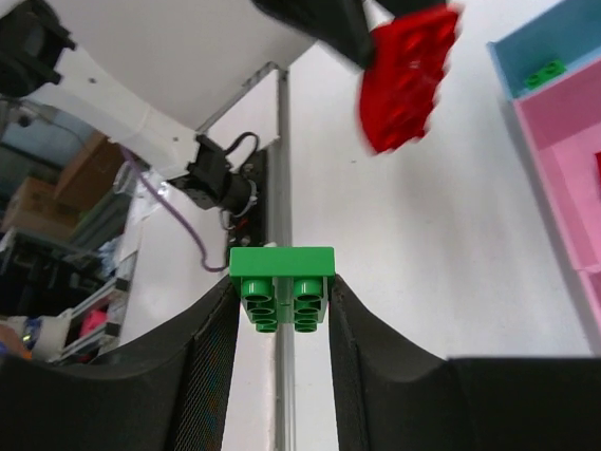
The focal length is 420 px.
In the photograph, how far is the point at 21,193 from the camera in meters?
3.980

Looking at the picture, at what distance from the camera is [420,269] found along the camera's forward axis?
0.418 meters

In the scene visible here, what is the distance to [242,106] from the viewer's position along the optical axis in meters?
0.867

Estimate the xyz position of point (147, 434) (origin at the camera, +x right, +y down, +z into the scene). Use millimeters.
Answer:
(-23, 31, 60)

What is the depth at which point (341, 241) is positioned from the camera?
516 mm

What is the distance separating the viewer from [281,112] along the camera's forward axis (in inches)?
29.66

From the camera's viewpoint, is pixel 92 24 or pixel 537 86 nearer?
pixel 537 86

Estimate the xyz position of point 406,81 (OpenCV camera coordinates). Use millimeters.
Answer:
(44, -60, 173)

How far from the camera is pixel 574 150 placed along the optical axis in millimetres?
350

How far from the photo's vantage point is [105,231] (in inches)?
148.99

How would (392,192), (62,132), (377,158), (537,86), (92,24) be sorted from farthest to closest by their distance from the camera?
(62,132) → (92,24) → (377,158) → (392,192) → (537,86)

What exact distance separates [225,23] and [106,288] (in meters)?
0.658

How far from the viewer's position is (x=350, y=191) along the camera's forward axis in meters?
0.541

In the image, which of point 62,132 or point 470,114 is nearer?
point 470,114

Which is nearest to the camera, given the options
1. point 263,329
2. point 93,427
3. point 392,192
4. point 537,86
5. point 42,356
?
point 93,427

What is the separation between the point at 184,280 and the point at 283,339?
320 mm

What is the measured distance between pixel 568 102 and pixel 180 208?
762 mm

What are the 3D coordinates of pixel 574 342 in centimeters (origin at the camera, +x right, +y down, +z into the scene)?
(20.2, 8.7, 29.9)

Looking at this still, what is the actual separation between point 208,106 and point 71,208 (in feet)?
12.938

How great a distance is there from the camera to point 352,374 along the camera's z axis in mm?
79

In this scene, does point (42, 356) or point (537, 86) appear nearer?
point (537, 86)

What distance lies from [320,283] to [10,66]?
42.6cm

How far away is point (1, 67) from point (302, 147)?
391mm
